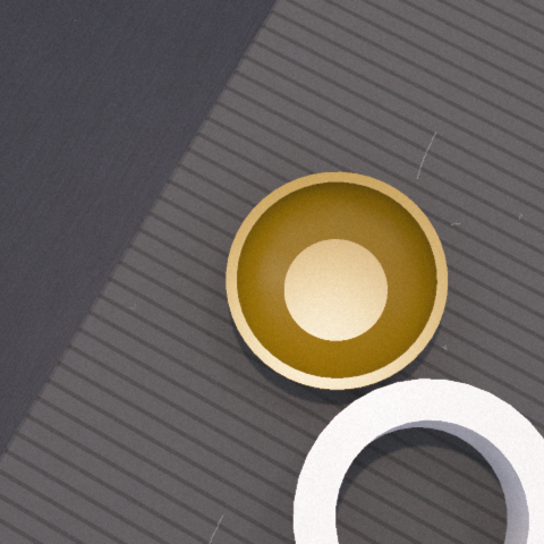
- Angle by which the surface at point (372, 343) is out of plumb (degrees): 55°
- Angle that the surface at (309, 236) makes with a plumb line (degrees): 59°
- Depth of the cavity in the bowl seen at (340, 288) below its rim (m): 0.025 m
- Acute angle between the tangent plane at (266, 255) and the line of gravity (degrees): 49°
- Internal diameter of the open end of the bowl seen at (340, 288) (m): 0.086 m
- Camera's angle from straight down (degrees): 12°
